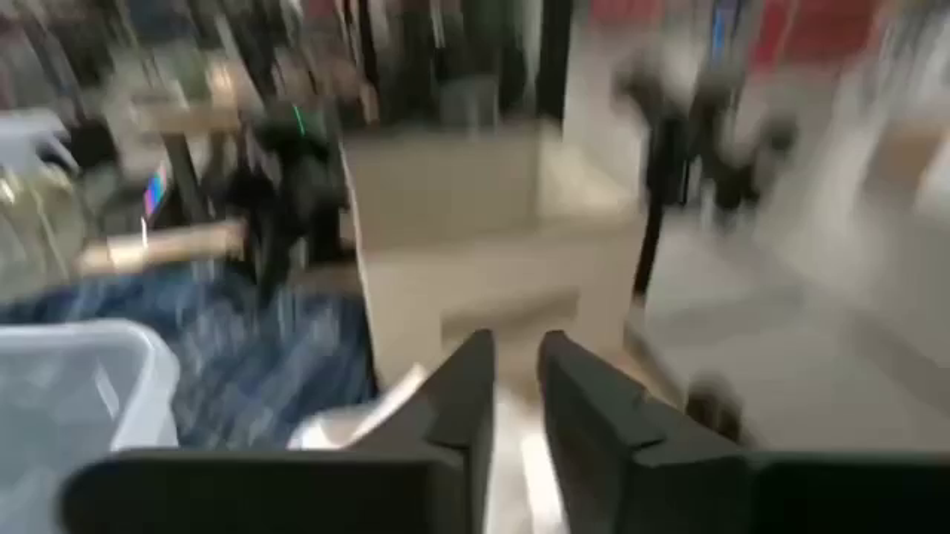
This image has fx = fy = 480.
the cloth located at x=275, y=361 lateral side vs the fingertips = Left
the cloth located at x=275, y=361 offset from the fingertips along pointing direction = 307 mm
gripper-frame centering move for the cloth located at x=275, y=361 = 207 mm to the left, 184 mm down
